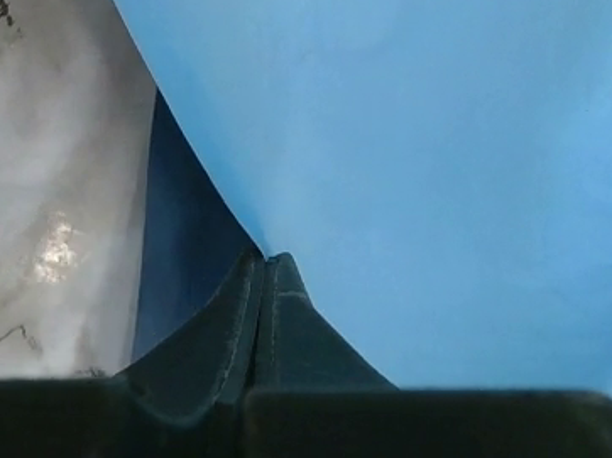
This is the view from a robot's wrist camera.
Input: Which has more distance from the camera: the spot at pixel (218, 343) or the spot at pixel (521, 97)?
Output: The spot at pixel (521, 97)
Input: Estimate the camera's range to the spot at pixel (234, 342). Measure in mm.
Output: 93 millimetres
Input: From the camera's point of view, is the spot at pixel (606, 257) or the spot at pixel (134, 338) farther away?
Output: The spot at pixel (606, 257)
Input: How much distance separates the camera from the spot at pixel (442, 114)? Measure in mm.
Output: 205 millimetres
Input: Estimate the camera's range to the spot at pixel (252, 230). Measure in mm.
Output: 186 millimetres
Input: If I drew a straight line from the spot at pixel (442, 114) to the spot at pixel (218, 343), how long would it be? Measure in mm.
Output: 135 millimetres
